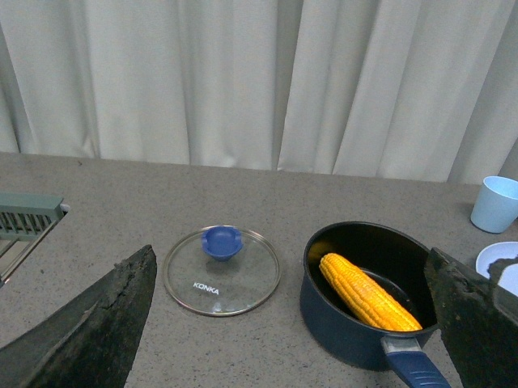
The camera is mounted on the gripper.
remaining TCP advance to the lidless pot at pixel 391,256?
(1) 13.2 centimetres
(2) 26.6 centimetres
2
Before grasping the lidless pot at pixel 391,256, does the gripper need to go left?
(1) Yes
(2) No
2
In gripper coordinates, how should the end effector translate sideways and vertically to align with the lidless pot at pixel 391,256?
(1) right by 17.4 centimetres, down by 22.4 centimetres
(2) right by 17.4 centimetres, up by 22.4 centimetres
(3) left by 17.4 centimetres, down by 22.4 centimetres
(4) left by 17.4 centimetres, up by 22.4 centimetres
1
